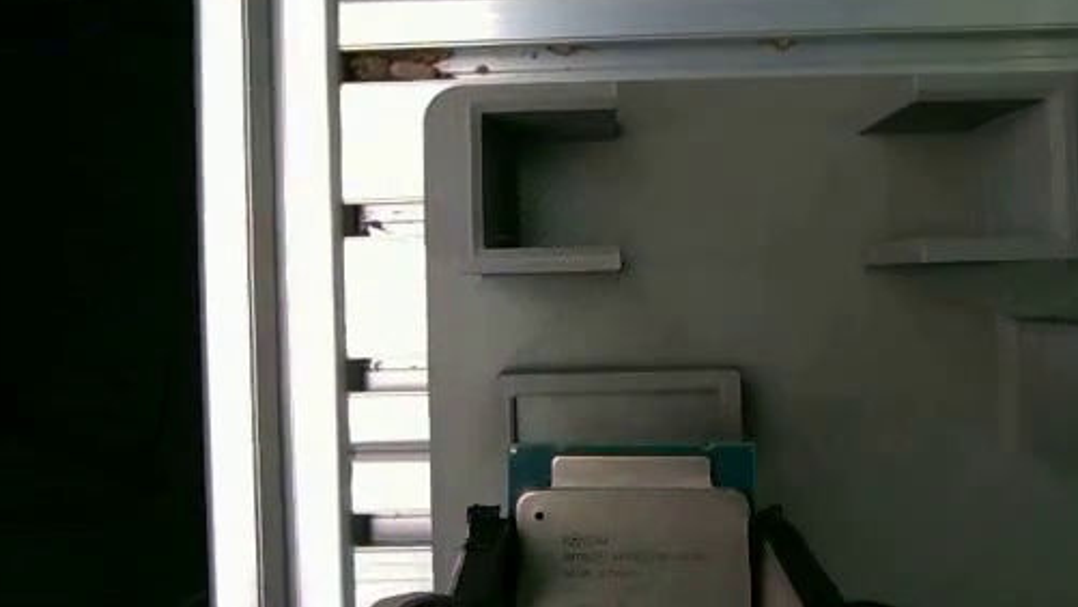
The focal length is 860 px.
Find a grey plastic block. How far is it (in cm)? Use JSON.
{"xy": [980, 186], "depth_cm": 20.4}
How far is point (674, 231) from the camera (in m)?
0.21
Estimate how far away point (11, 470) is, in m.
1.05
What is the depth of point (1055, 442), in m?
0.19
